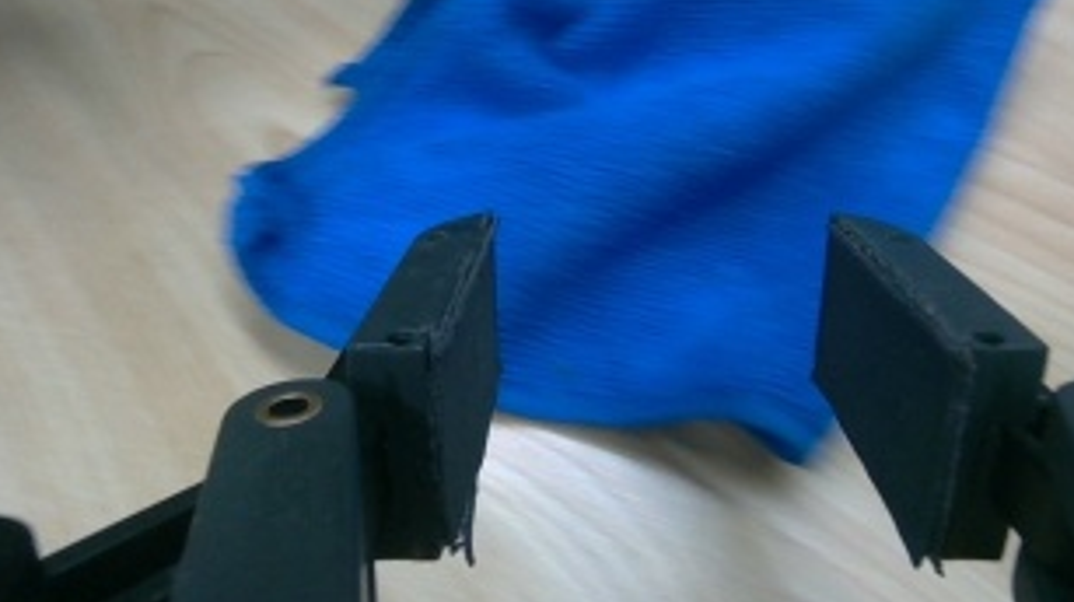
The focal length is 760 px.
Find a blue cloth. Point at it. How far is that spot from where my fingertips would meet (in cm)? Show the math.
Where the fingertips would meet: pixel (657, 267), depth: about 11.2 cm
Blue cloth: pixel (683, 68), depth: about 18.1 cm
Forward = object depth - fingertip depth = 18.1 - 11.2 = 6.9 cm
Right of the fingertips: about 1.2 cm
Down from the fingertips: about -4.3 cm
Straight-line distance = sqrt(forward^2 + right^2 + down^2) = sqrt(6.9^2 + 1.2^2 + (-4.3)^2) = 8.2 cm
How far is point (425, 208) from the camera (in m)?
0.167
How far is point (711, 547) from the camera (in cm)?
13.3
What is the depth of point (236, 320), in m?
0.159
